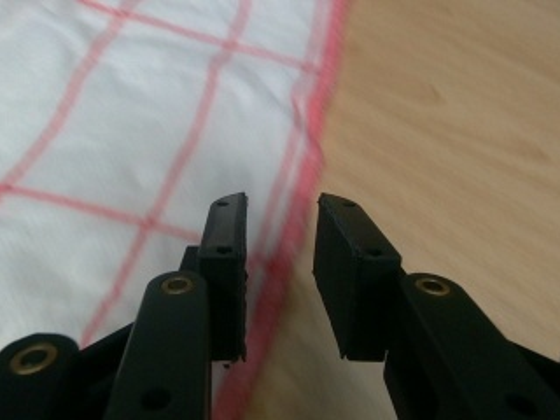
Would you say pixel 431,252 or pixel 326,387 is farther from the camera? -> Pixel 431,252
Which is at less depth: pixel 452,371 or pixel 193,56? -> Pixel 452,371
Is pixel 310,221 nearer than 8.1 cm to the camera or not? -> Nope
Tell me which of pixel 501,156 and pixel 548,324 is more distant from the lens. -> Pixel 501,156
